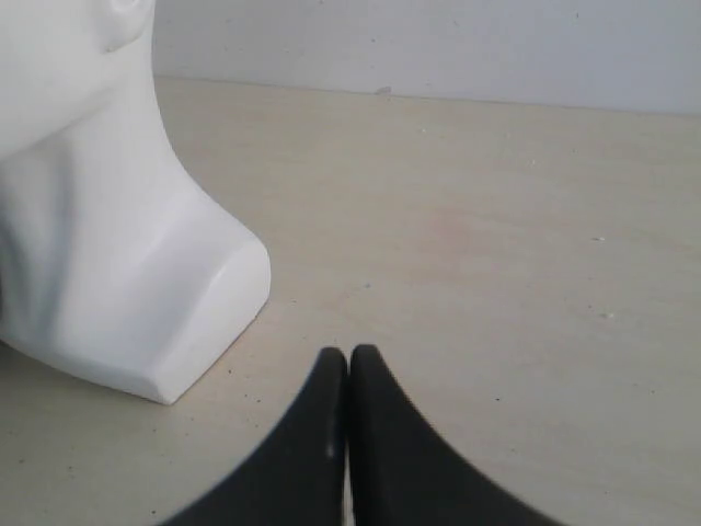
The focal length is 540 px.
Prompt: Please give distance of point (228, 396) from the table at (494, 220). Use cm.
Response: 26.0 cm.

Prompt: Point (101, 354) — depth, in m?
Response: 0.303 m.

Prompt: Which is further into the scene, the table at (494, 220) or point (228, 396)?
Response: The table at (494, 220).

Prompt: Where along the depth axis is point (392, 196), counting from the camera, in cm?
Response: 49.9 cm.

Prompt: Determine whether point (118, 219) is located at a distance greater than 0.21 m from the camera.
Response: Yep.

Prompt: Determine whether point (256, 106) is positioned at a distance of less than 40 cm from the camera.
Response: Nope.

